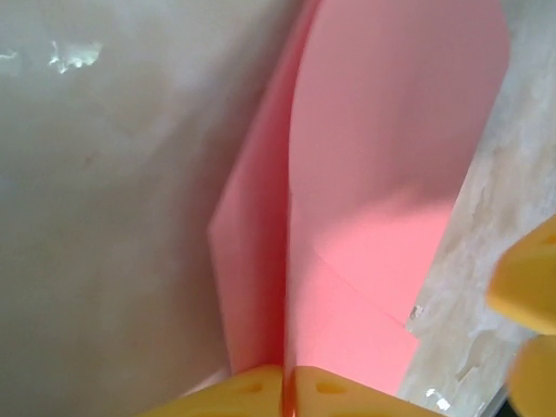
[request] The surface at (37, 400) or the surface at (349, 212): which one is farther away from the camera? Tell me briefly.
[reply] The surface at (349, 212) is farther.
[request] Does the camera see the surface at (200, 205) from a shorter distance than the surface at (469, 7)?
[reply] yes
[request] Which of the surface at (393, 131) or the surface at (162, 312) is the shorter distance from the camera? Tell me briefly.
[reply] I'd say the surface at (162, 312).
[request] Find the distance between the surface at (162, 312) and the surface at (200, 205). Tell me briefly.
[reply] The distance is about 0.9 inches.
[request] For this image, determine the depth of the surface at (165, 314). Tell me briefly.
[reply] Approximately 3.4 inches.
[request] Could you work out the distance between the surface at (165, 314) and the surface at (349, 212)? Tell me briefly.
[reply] ~2.3 inches
